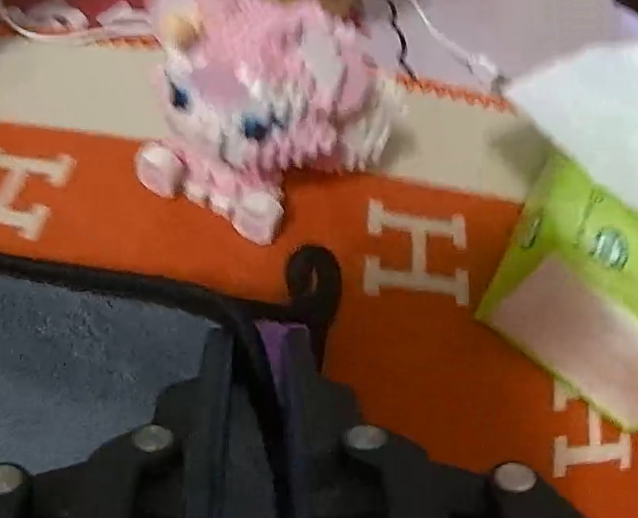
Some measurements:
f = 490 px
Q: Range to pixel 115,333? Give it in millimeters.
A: 144 millimeters
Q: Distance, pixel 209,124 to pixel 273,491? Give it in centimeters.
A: 11.7 centimeters
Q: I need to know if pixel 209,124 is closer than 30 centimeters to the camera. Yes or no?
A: Yes
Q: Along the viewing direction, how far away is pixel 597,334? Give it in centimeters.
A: 15.1 centimeters
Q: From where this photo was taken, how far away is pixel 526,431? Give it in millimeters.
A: 170 millimeters
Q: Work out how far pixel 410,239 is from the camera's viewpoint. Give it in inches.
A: 8.0 inches
